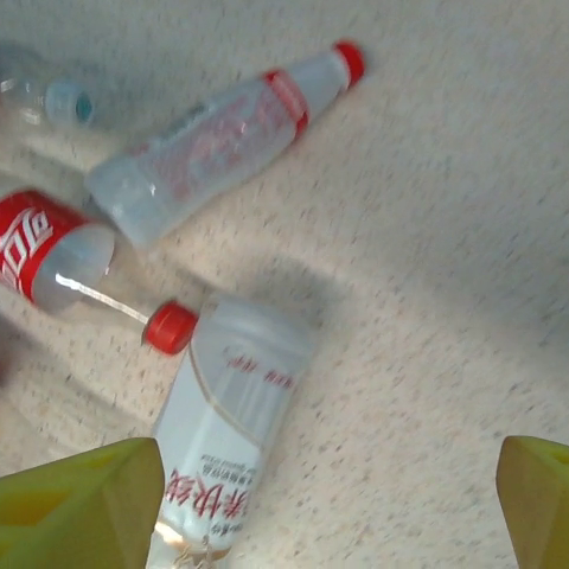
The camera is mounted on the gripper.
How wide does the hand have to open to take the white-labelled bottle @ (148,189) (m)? 0.051m
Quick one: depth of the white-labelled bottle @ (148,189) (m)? 0.265m
